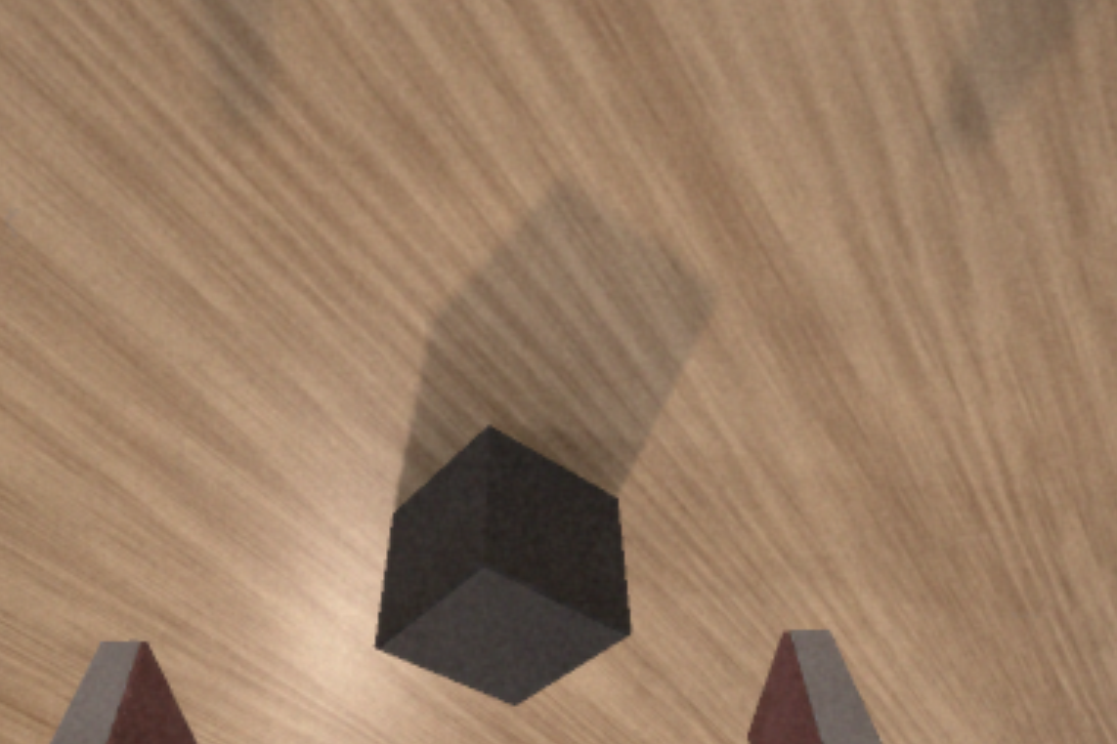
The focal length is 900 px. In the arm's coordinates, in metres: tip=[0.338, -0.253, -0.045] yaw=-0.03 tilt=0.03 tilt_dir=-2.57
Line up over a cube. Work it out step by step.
Cube: at (502, 572)
Where the gripper would land: (473, 596)
Offset right in the image ~ 0.004 m
Offset up in the image ~ 0.004 m
Image right, in the arm's axes = (cos(yaw), sin(yaw)) = (cos(-0.03), sin(-0.03)) = (1.000, -0.030)
Image up, in the arm's axes = (-sin(yaw), cos(yaw)) = (0.030, 1.000)
Move = offset right * image right + offset up * image up = 0.004 * (1.000, -0.030) + 0.004 * (0.030, 1.000) = (0.004, 0.004) m
New position = tip + move = (0.338, -0.253) + (0.004, 0.004) = (0.342, -0.249) m
Distance to move = sqrt(0.004**2 + 0.004**2) = 0.006 m
Lined up to begin with (within 0.02 m)? 0.006 < 0.02, so yes
